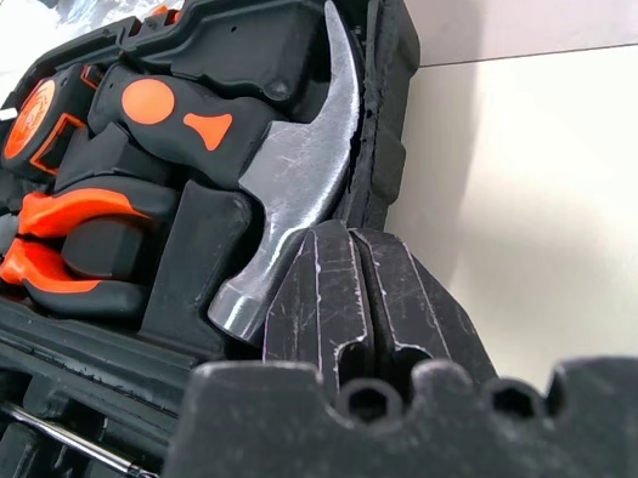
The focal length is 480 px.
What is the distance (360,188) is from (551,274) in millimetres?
52

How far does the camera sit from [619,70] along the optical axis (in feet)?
0.417

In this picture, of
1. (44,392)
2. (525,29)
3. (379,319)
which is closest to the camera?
(379,319)

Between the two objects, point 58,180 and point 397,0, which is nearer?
point 397,0

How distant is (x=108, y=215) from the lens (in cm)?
19.0

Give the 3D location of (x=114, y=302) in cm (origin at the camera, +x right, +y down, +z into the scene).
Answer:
(-7.0, 2.2, 16.6)

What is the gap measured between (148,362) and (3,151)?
0.586 feet

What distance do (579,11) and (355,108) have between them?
0.072 metres

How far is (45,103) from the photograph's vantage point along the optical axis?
0.768ft

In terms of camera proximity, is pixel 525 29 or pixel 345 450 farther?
pixel 525 29

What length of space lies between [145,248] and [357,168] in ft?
0.319

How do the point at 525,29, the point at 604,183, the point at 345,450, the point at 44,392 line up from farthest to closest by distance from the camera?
the point at 44,392, the point at 525,29, the point at 604,183, the point at 345,450

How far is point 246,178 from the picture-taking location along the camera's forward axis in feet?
0.504

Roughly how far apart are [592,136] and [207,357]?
0.121 metres

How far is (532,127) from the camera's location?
0.134 meters

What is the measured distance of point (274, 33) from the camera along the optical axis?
0.169 metres

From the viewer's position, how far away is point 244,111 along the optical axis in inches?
6.44

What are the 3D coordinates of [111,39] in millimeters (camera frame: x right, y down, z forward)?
(-98, -94, 222)

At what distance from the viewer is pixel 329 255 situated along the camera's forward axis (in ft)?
0.263

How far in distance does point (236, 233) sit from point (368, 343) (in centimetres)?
9.3

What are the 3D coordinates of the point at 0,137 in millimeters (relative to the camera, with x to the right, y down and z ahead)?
(-175, -56, 260)

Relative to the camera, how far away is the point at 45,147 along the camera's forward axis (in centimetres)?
22.7

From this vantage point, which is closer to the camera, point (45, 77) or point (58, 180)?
point (58, 180)
